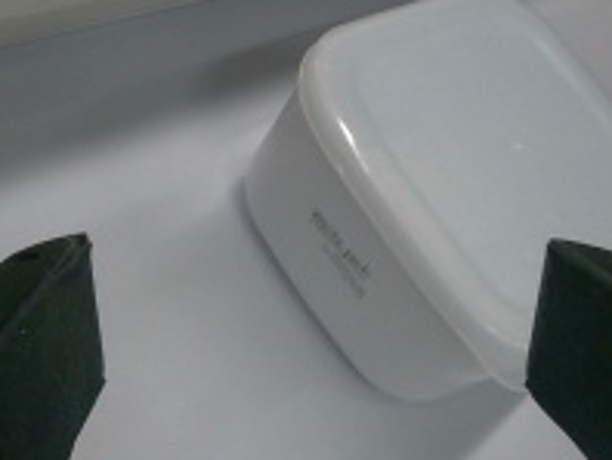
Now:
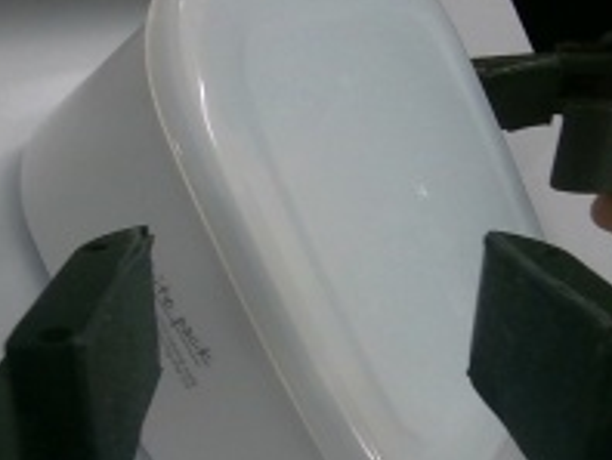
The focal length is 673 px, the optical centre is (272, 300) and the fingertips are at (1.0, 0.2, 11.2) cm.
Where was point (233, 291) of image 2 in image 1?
[374, 227]
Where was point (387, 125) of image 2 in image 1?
[484, 106]
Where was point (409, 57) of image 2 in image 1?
[503, 55]
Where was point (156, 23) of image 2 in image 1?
[304, 79]
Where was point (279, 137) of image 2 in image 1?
[391, 129]
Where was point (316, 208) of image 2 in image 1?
[424, 168]
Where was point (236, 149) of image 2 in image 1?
[361, 141]
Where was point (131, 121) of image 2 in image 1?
[299, 139]
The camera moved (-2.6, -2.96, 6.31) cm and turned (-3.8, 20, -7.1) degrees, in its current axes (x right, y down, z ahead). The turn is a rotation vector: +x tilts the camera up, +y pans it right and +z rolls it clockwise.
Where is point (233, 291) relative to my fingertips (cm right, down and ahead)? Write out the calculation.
Match in image 1: (374, 227)
Lens distortion: small
Without the rotation = (374, 227) rotated by (3.8, -20, 7.1) degrees = (148, 179)
Disparity in y = 179 - 291 = -112 px
Pixels from centre = 179 - 300 = -121 px
Depth = (focal length * move down - pixels from centre * move ahead) / disparity = (673 * (-2.96) - (-121) * 6.31) / (-112) = (-1992.08 - (-763.51)) / (-112) = -1228.57 / (-112) = 11.0 cm
Right of the camera = (x - centre x) * depth / focal length = (233 - 272) * 11.0 / 673 = -0.6 cm
Down from the camera = (y - centre y) * depth / focal length = (291 - 300) * 11.0 / 673 = -0.1 cm
From the fingertips = (right, down, depth) - fingertips = (-0.6, -0.1, 11.0) - (1.0, 0.2, 11.2) = (-1.6, -0.3, -0.2) cm
Between the fingers? yes
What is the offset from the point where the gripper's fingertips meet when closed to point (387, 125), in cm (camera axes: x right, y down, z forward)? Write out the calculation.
Match in image 1: (484, 106)
Lens distortion: small
Without the rotation = (484, 106) rotated by (3.8, -20, 7.1) degrees = (269, 81)
Disparity in x = 269 - 387 = -118 px
Pixels from centre = 269 - 272 = -3 px
Depth = (focal length * move right - pixels from centre * move ahead) / disparity = (673 * (-2.6) - (-3) * 6.31) / (-118) = (-1749.8 - (-18.93)) / (-118) = -1730.87 / (-118) = 14.7 cm
Right of the camera = (x - centre x) * depth / focal length = (387 - 272) * 14.7 / 673 = 2.5 cm
Down from the camera = (y - centre y) * depth / focal length = (125 - 300) * 14.7 / 673 = -3.8 cm
From the fingertips = (right, down, depth) - fingertips = (2.5, -3.8, 14.7) - (1.0, 0.2, 11.2) = (1.5, -4.0, 3.5) cm
Between the fingers? no
